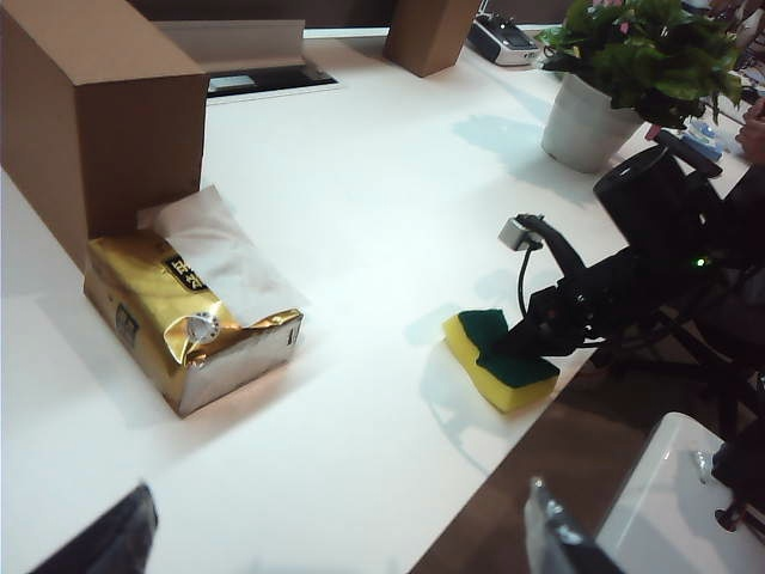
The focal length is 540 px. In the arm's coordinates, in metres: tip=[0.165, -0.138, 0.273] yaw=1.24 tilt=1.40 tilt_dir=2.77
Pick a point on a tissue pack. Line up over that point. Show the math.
Tissue pack: at (165, 316)
Going straight down, the gripper lands: below the image
Error right in the image: about -0.102 m
Error up in the image: about 0.222 m
Image right, in the arm's axes = (cos(yaw), sin(yaw)) = (cos(1.24), sin(1.24)) = (0.325, 0.946)
Image up, in the arm's axes = (-sin(yaw), cos(yaw)) = (-0.946, 0.325)
Move = error right * image right + error up * image up = -0.102 * (0.325, 0.946) + 0.222 * (-0.946, 0.325) = (-0.243, -0.024) m
Target = tip + move = (0.165, -0.138) + (-0.243, -0.024) = (-0.078, -0.162) m
Length of the move = sqrt((-0.243)^2 + (-0.024)^2) = 0.244 m
Already lined up (within 0.02 m)? 0.244 >= 0.02, so no
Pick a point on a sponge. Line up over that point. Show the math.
Sponge: at (510, 382)
Going straight down, the gripper lands: below the image
Error right in the image: about 0.174 m
Error up in the image: about 0.265 m
Image right, in the arm's axes = (cos(yaw), sin(yaw)) = (cos(1.24), sin(1.24)) = (0.325, 0.946)
Image up, in the arm's axes = (-sin(yaw), cos(yaw)) = (-0.946, 0.325)
Move = error right * image right + error up * image up = 0.174 * (0.325, 0.946) + 0.265 * (-0.946, 0.325) = (-0.194, 0.251) m
Target = tip + move = (0.165, -0.138) + (-0.194, 0.251) = (-0.029, 0.113) m
Length of the move = sqrt((-0.194)^2 + 0.251^2) = 0.317 m
Already lined up (within 0.02 m)? 0.317 >= 0.02, so no
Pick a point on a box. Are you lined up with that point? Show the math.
Box: at (104, 96)
Going straight down, the gripper lands: below the image
Error right in the image: about -0.158 m
Error up in the image: about 0.286 m
Image right, in the arm's axes = (cos(yaw), sin(yaw)) = (cos(1.24), sin(1.24)) = (0.325, 0.946)
Image up, in the arm's axes = (-sin(yaw), cos(yaw)) = (-0.946, 0.325)
Move = error right * image right + error up * image up = -0.158 * (0.325, 0.946) + 0.286 * (-0.946, 0.325) = (-0.322, -0.057) m
Target = tip + move = (0.165, -0.138) + (-0.322, -0.057) = (-0.157, -0.195) m
Length of the move = sqrt((-0.322)^2 + (-0.057)^2) = 0.327 m
Lined up (within 0.02 m)? 0.327 >= 0.02, so no
